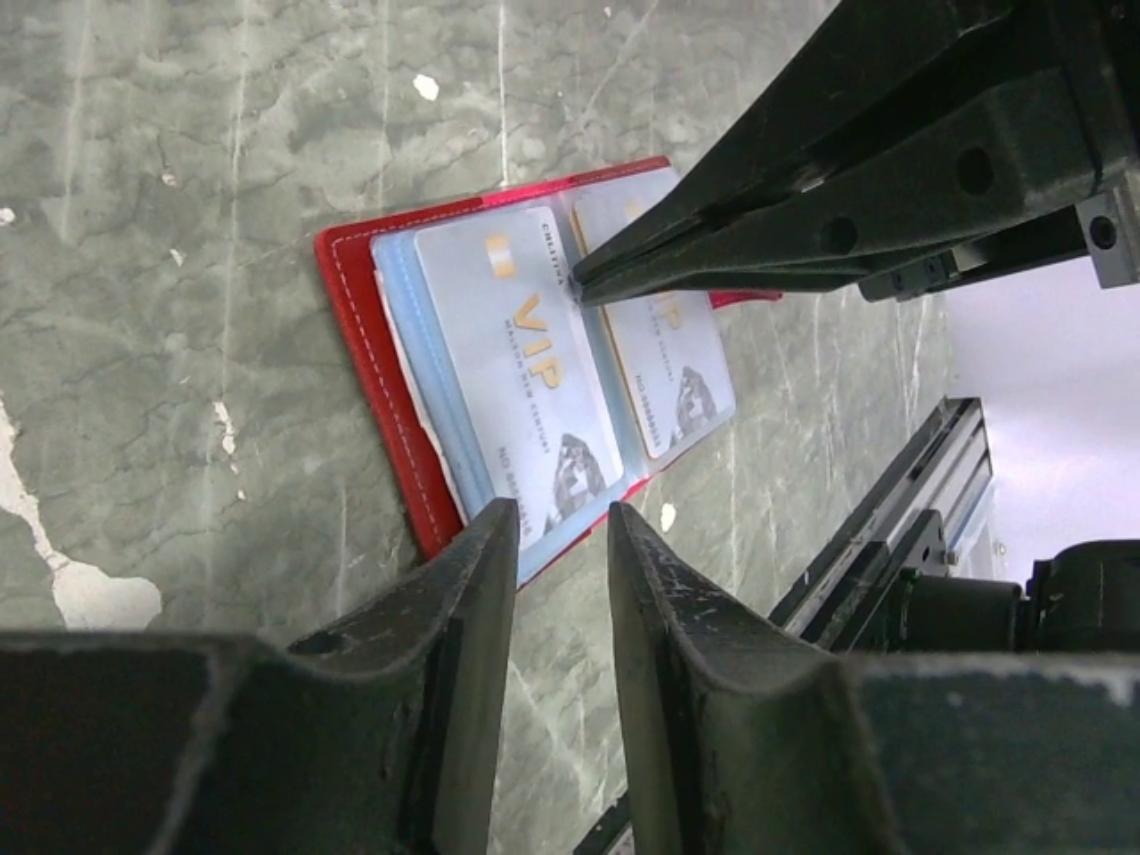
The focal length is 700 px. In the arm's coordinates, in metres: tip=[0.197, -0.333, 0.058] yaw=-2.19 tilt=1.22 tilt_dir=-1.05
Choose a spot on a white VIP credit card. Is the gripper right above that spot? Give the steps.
White VIP credit card: pixel (496, 271)
Where the gripper would land: (438, 522)
Offset right in the image ≈ 0.006 m
Offset up in the image ≈ 0.066 m
Image right, in the arm's axes = (cos(yaw), sin(yaw)) = (cos(-2.19), sin(-2.19)) = (-0.580, -0.814)
Image up, in the arm's axes = (-sin(yaw), cos(yaw)) = (0.814, -0.580)
Move = offset right · image right + offset up · image up = 0.006 · (-0.580, -0.814) + 0.066 · (0.814, -0.580) = (0.050, -0.043) m
Target = tip + move = (0.197, -0.333) + (0.050, -0.043) = (0.247, -0.376) m
Length of the move = √(0.050² + (-0.043)²) = 0.066 m
Lined up (within 0.02 m)? 0.066 ≥ 0.02, so no
